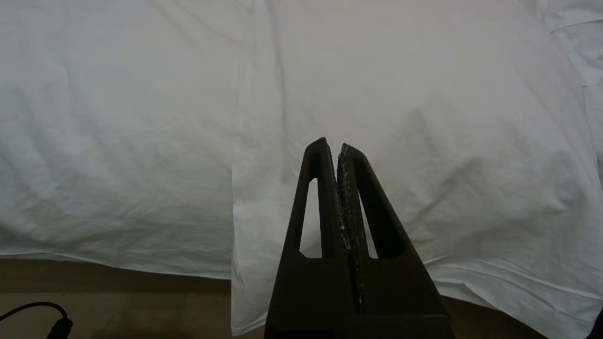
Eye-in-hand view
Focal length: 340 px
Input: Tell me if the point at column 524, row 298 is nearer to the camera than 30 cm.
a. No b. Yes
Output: a
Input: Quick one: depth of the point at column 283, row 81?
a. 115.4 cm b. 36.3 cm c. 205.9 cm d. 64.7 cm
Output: b
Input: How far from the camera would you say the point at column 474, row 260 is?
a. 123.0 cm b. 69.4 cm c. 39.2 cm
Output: c
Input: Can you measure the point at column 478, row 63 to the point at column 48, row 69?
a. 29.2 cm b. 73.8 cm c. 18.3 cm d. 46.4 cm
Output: d
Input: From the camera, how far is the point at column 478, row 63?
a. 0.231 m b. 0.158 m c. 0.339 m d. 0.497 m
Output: c
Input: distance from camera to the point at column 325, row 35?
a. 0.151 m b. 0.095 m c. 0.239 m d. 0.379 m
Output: d
